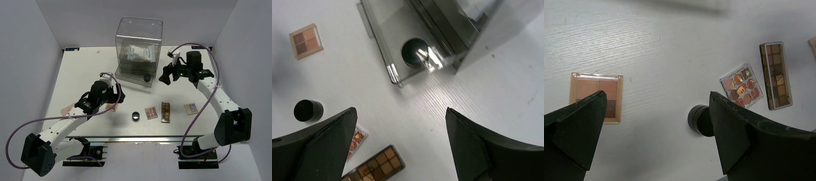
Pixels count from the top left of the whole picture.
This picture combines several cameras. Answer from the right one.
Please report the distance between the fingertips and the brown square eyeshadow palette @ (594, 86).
13.8 cm
